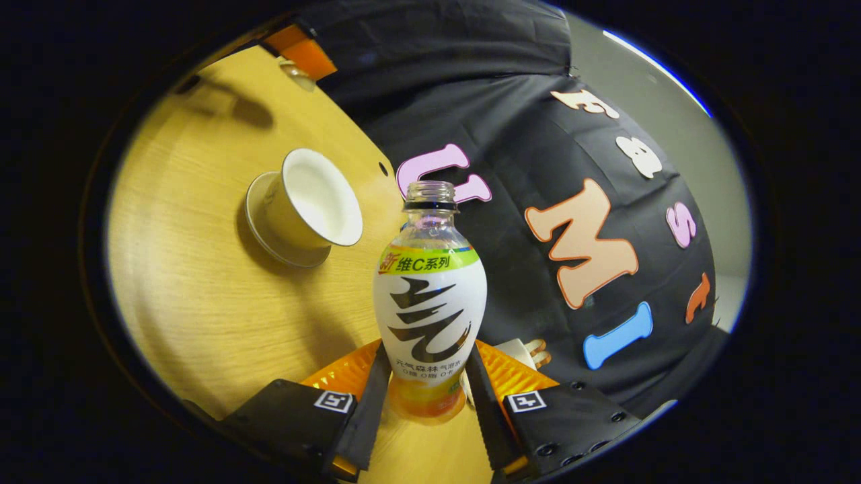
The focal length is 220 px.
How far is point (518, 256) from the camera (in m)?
0.646
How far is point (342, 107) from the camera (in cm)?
71.8
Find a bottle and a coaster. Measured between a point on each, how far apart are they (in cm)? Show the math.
Bottle: pixel (428, 277), depth ≈ 9.0 cm
Coaster: pixel (285, 249), depth ≈ 13.6 cm
Offset across the image ≈ 11.0 cm
Depth offset = 13.6 - 9.0 = 4.6 cm
Straight-line distance = √(offset across the image² + depth offset²) = √(11.0² + 4.6²) = 11.9 cm
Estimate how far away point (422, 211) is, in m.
0.106
